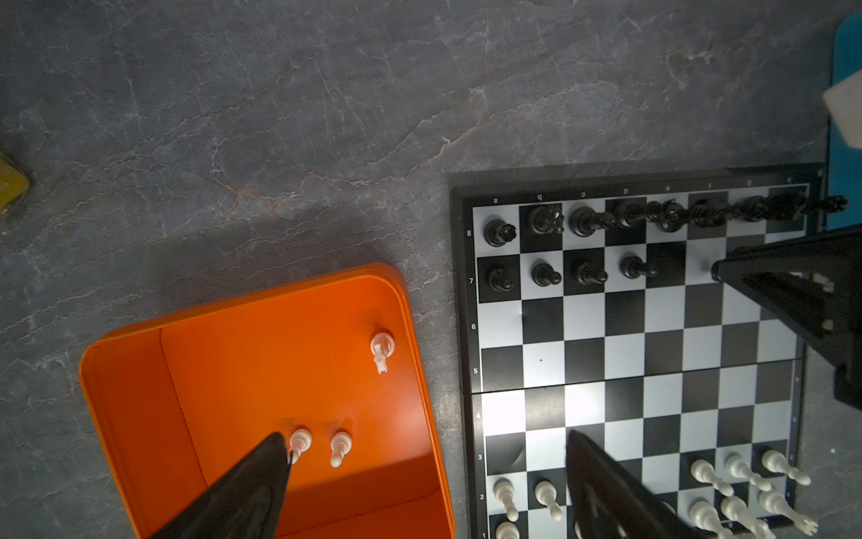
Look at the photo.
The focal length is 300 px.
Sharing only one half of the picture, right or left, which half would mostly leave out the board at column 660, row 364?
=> Left.
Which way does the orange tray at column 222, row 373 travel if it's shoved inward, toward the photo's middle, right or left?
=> Right.
